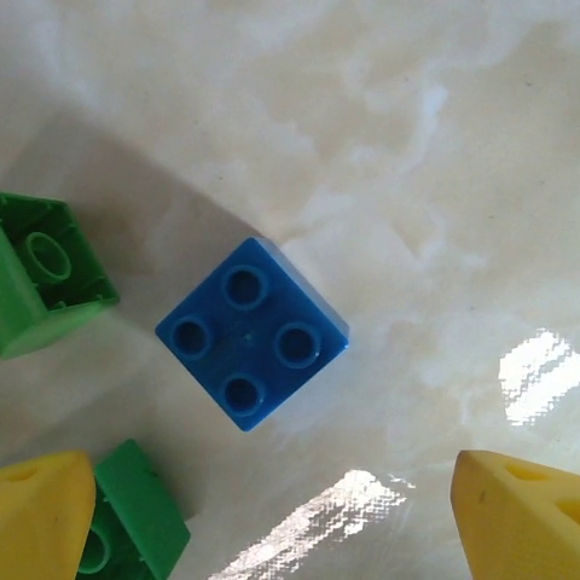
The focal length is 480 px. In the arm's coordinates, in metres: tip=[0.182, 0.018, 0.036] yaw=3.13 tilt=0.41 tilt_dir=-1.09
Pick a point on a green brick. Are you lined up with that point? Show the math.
Green brick: at (33, 280)
Where the gripper would land: (296, 420)
Error right in the picture ≈ -0.057 m
Error up in the picture ≈ 0.037 m
Picture right, in the arm's axes = (cos(yaw), sin(yaw)) = (cos(3.13), sin(3.13)) = (-1.000, 0.012)
Picture up, in the arm's axes = (-sin(yaw), cos(yaw)) = (-0.012, -1.000)
Move = error right × picture right + error up × picture up = -0.057 × (-1.000, 0.012) + 0.037 × (-0.012, -1.000) = (0.057, -0.038) m
Goal = tip + move = (0.182, 0.018) + (0.057, -0.038) = (0.239, -0.020) m
Distance to move = √(0.057² + (-0.038)²) = 0.069 m
Lined up (within 0.02 m)? 0.069 ≥ 0.02, so no
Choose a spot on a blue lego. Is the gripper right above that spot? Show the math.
Blue lego: at (253, 332)
Where the gripper would land: (296, 420)
Error right in the picture ≈ -0.005 m
Error up in the picture ≈ 0.026 m
Picture right, in the arm's axes = (cos(yaw), sin(yaw)) = (cos(3.13), sin(3.13)) = (-1.000, 0.012)
Picture up, in the arm's axes = (-sin(yaw), cos(yaw)) = (-0.012, -1.000)
Move = error right × picture right + error up × picture up = -0.005 × (-1.000, 0.012) + 0.026 × (-0.012, -1.000) = (0.005, -0.026) m
Goal = tip + move = (0.182, 0.018) + (0.005, -0.026) = (0.187, -0.008) m
Distance to move = √(0.005² + (-0.026)²) = 0.026 m
Lined up (within 0.02 m)? 0.026 ≥ 0.02, so no
